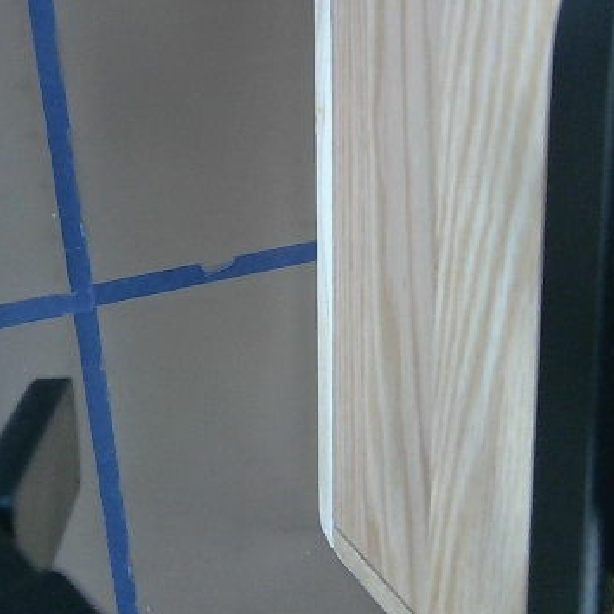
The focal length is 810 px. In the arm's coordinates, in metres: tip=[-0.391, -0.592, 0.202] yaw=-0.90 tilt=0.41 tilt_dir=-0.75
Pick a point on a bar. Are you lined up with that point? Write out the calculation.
Bar: at (582, 310)
Where the gripper would land: (112, 233)
Error right in the picture ≈ 0.024 m
Error up in the picture ≈ 0.026 m, after correcting for the viewing angle (in raw pixels, the point is below the landing spot)
Picture right, in the arm's axes = (cos(yaw), sin(yaw)) = (cos(-0.90), sin(-0.90)) = (0.622, -0.783)
Picture up, in the arm's axes = (-sin(yaw), cos(yaw)) = (0.783, 0.622)
Move = error right × picture right + error up × picture up = 0.024 × (0.622, -0.783) + 0.026 × (0.783, 0.622) = (0.035, -0.003) m
New position = tip + move = (-0.391, -0.592) + (0.035, -0.003) = (-0.356, -0.595) m
Length of the move = √(0.035² + (-0.003)²) = 0.035 m
Lined up (within 0.02 m)? 0.035 ≥ 0.02, so no
